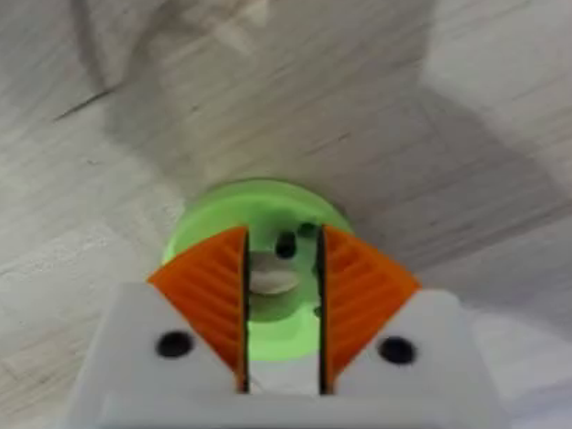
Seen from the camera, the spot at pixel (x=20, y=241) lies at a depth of 9 inches.
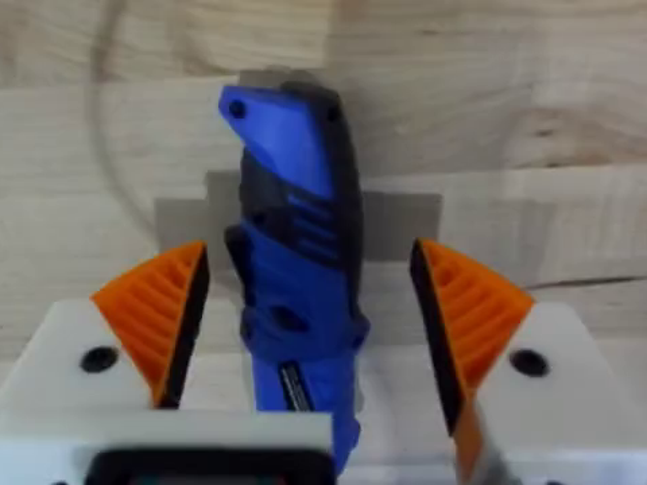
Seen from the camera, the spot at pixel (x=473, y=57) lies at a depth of 8 inches.
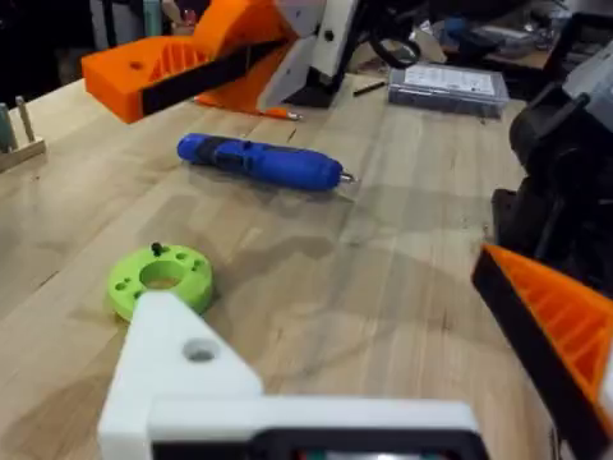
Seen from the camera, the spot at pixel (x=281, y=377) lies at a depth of 13 inches.
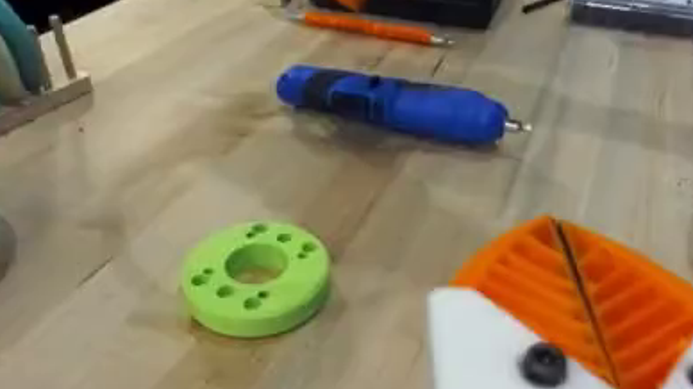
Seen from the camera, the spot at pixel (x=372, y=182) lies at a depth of 20 inches.
